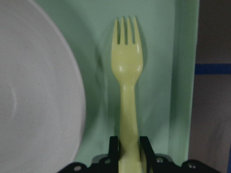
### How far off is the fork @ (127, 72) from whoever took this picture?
14.1 centimeters

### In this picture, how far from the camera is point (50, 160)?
15.1 centimeters

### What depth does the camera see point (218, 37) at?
14.7 centimeters

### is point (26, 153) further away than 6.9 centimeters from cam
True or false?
true

